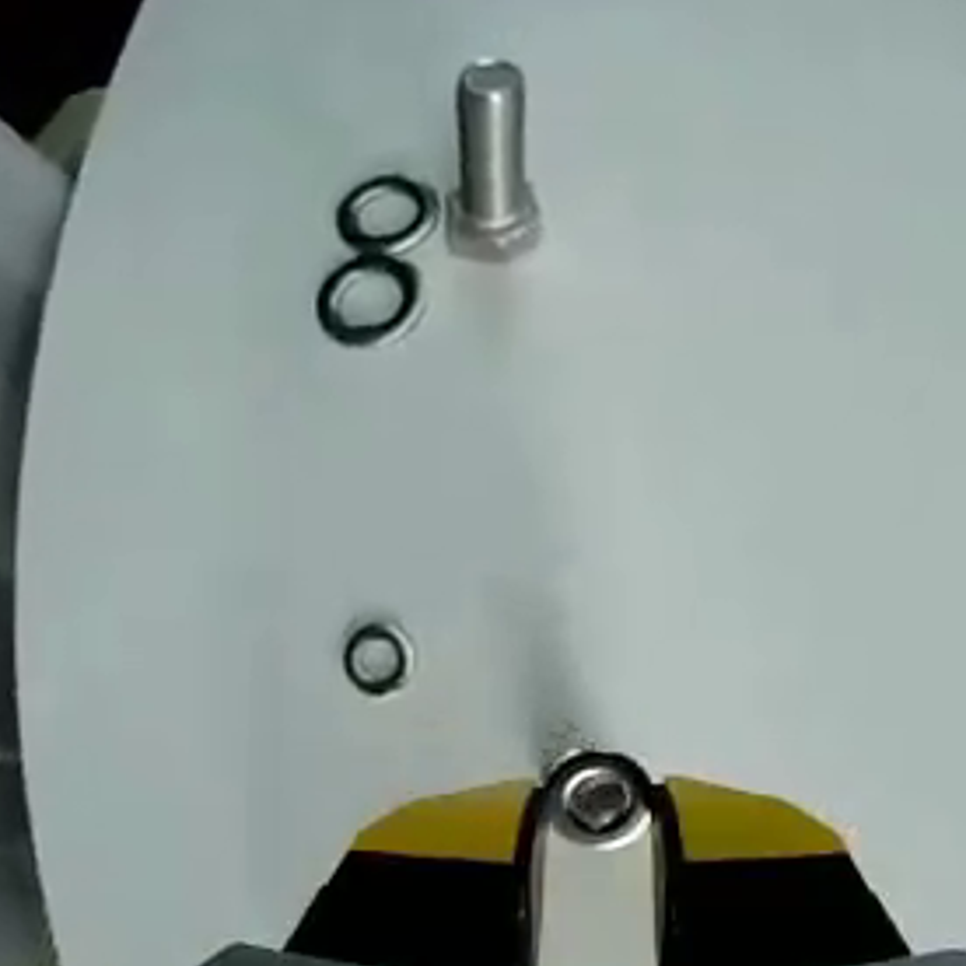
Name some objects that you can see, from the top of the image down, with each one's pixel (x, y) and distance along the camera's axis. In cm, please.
silver metal bolt: [495, 215], 22.7 cm
small metal washer: [600, 799], 12.2 cm
silver metal bolt: [600, 806], 12.1 cm

